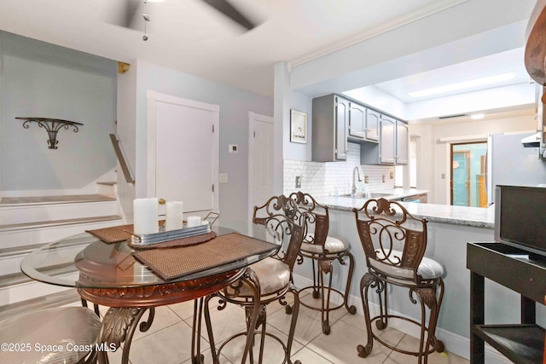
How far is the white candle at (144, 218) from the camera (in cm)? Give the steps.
Edge pixels: (146, 197), (146, 234)
Real span ~ 19.5 cm
Span in pixels = 234 - 197 = 37 px
Focal length ~ 250 px
Distance = focal length * real span / span in pixels = 250 * 19.5 / 37 = 131.8 cm
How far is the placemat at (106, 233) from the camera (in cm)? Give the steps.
Edge pixels: (85, 232), (133, 225)
Real span ~ 29.0 cm
Span in pixels = sqrt((133 - 85)**2 + (232 - 225)**2) = 49 px
Distance = focal length * real span / span in pixels = 250 * 29.0 / 49 = 148.0 cm
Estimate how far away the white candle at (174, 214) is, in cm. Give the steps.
Edge pixels: (174, 200), (173, 230)
Real span ~ 16.7 cm
Span in pixels = sqrt((174 - 173)**2 + (230 - 200)**2) = 30 px
Distance = focal length * real span / span in pixels = 250 * 16.7 / 30 = 139.2 cm
